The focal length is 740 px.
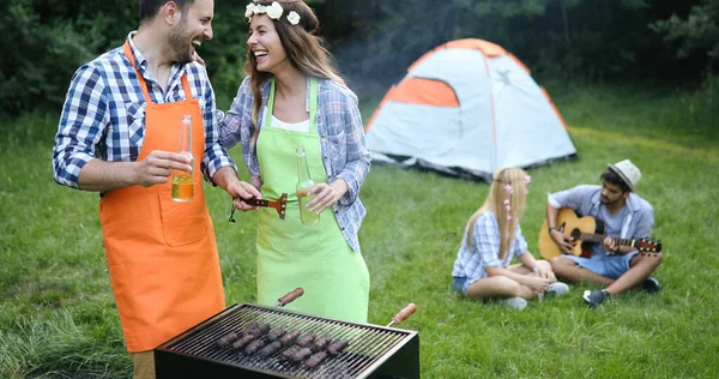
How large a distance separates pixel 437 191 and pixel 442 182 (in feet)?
1.23

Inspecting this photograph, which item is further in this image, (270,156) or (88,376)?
(88,376)

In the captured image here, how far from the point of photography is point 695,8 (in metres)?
11.4

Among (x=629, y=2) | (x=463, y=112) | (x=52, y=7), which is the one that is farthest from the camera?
(x=629, y=2)

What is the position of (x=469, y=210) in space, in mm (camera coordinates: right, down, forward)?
(1047, 200, 7082)

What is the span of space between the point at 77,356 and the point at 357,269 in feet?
5.80

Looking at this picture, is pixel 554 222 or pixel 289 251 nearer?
pixel 289 251

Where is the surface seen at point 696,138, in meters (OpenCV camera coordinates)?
(4.70, -0.71, 10.32)

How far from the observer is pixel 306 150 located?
2.99 metres

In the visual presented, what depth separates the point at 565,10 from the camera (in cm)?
1462

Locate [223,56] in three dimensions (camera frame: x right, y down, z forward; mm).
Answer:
(-2235, -2176, 12180)

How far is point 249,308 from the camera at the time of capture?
2.90 metres

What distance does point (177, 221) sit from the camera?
2754 millimetres

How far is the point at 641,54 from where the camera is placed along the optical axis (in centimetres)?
1480

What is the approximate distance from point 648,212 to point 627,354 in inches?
60.3

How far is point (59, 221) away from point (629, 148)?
23.2 ft

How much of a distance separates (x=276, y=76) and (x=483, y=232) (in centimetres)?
245

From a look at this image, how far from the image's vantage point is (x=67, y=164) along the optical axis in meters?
2.52

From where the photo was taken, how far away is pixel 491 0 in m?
13.9

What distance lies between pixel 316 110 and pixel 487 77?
593 centimetres

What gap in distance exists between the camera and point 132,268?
2688 millimetres

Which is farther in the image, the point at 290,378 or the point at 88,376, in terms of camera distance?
the point at 88,376

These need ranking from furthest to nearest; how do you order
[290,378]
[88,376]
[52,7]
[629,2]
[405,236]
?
1. [629,2]
2. [52,7]
3. [405,236]
4. [88,376]
5. [290,378]
